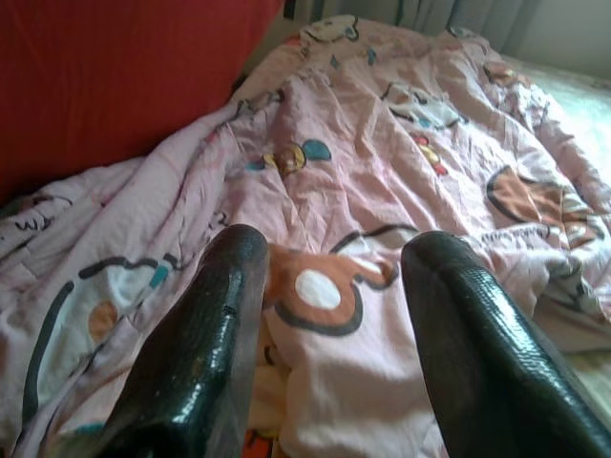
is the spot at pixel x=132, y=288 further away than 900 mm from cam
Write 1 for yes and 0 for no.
0
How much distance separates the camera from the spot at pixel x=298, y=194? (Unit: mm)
555 mm
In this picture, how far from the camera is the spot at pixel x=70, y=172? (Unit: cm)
42.4 cm
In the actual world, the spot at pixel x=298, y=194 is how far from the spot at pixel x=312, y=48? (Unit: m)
0.629 m
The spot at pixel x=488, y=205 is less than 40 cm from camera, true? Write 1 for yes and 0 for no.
0
